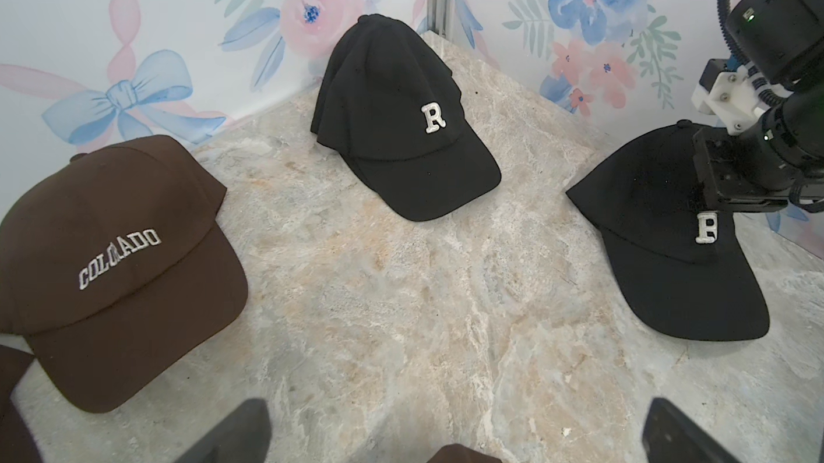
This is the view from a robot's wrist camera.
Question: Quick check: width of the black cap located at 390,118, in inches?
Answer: The breadth of the black cap located at 390,118 is about 6.5 inches.

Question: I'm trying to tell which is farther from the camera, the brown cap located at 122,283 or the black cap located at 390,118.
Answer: Of the pair the brown cap located at 122,283 and the black cap located at 390,118, the one farther out is the black cap.

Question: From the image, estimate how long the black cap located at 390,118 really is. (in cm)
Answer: At its longest, the black cap located at 390,118 measures roughly 25.9 centimetres.

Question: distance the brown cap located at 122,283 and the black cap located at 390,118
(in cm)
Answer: As the crow flies, the brown cap located at 122,283 to the black cap located at 390,118 is 29.6 centimetres.

